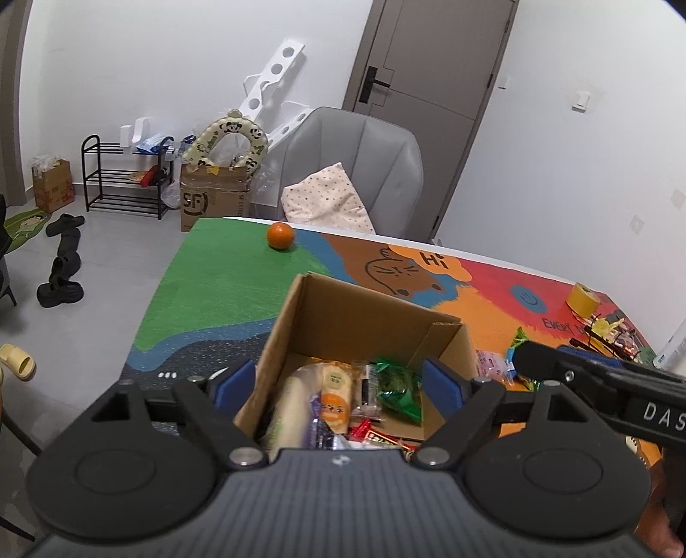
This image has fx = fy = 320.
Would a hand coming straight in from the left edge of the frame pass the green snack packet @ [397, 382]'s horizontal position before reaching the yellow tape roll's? Yes
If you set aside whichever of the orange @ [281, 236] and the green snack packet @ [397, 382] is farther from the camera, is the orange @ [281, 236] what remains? No
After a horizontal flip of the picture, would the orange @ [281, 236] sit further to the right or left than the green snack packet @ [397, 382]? Right
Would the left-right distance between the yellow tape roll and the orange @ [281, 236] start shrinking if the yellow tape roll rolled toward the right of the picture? No
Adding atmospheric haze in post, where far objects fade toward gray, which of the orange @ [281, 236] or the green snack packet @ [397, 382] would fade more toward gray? The orange
